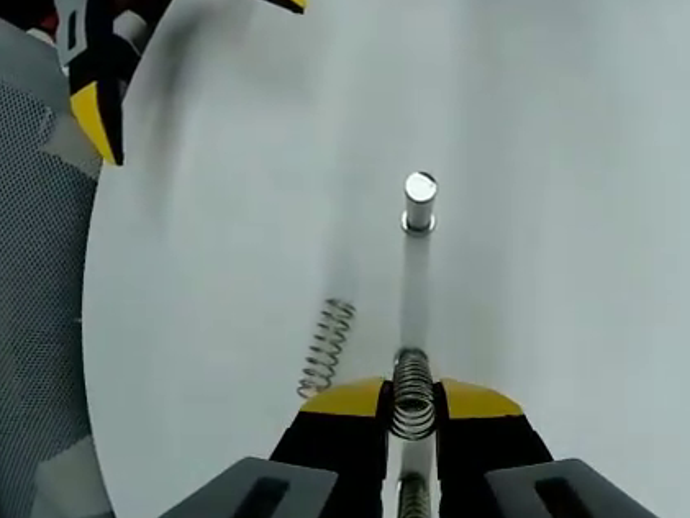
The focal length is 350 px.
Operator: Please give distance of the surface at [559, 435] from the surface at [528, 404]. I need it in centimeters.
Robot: 3.0 cm.
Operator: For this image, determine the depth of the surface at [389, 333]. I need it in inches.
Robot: 6.7 in.
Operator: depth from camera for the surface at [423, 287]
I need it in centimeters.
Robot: 17.0 cm.
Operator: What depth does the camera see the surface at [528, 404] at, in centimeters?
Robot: 15.2 cm.
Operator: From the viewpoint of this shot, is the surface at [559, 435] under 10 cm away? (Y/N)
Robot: N.
